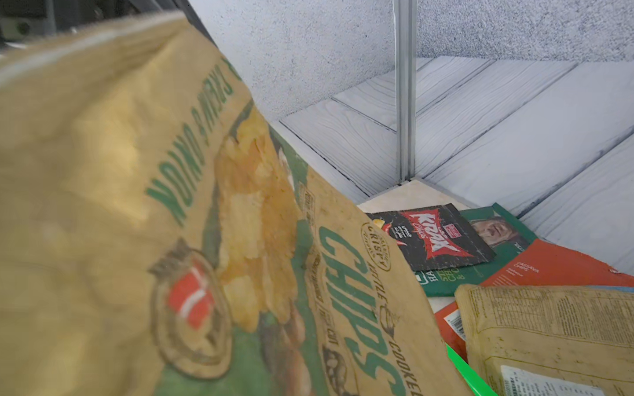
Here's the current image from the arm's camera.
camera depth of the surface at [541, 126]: 21 in
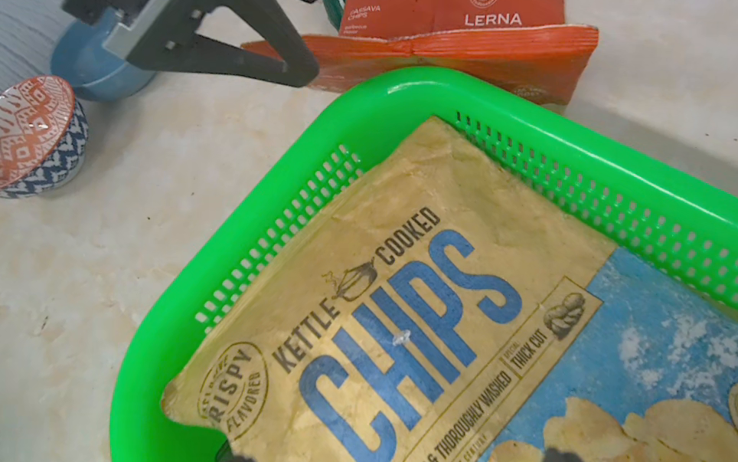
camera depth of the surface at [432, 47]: 11 in
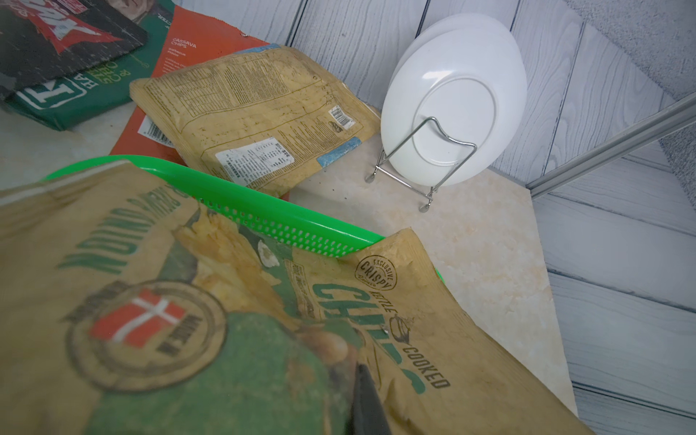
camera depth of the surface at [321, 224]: 10 in
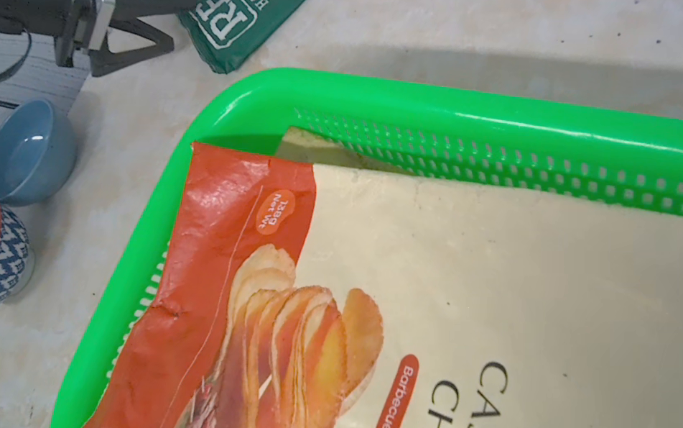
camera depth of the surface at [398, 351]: 8 in
